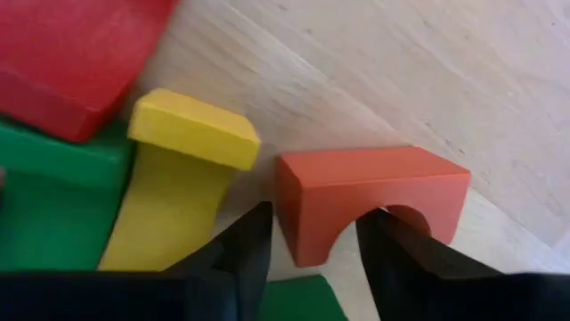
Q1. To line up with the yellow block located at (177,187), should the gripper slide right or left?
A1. left

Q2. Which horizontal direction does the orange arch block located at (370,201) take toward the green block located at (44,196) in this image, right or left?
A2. left

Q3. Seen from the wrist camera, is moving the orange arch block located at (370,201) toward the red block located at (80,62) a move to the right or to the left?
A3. left

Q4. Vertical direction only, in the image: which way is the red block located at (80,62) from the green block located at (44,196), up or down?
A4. up

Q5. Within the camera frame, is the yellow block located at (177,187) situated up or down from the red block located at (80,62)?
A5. down

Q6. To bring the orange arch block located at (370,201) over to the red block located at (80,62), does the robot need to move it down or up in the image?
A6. up

